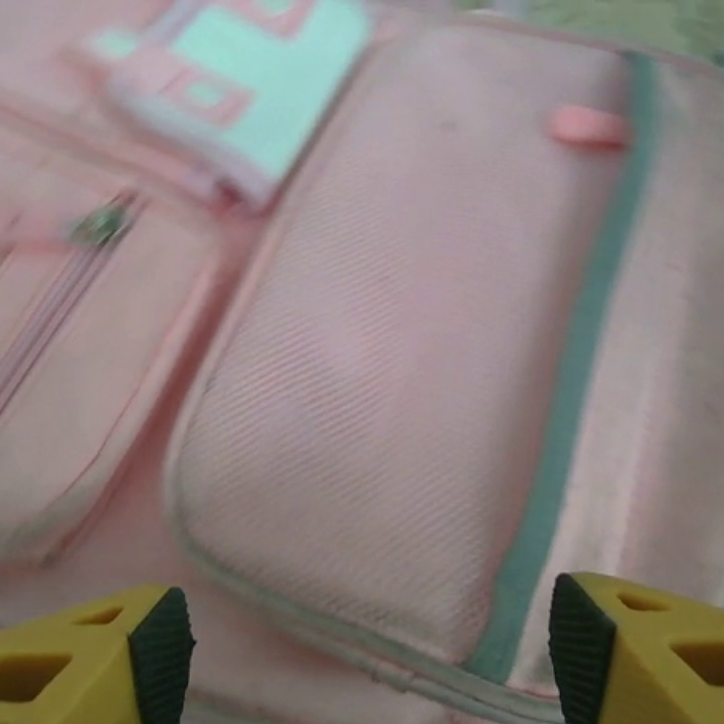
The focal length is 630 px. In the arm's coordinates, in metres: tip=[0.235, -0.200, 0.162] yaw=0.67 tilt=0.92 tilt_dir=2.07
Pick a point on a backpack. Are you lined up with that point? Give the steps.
Backpack: pixel (345, 319)
Going straight down, the gripper lands at: (314, 637)
Offset right in the picture ≈ 0.005 m
Offset up in the picture ≈ 0.085 m
Picture right, in the arm's axes = (cos(yaw), sin(yaw)) = (cos(0.67), sin(0.67)) = (0.784, 0.621)
Picture up, in the arm's axes = (-sin(yaw), cos(yaw)) = (-0.621, 0.784)
Move = offset right × picture right + offset up × picture up = 0.005 × (0.784, 0.621) + 0.085 × (-0.621, 0.784) = (-0.049, 0.070) m
Target = tip + move = (0.235, -0.200) + (-0.049, 0.070) = (0.186, -0.130) m
Distance to move = √((-0.049)² + 0.070²) = 0.085 m
Lined up (within 0.02 m)? 0.085 ≥ 0.02, so no
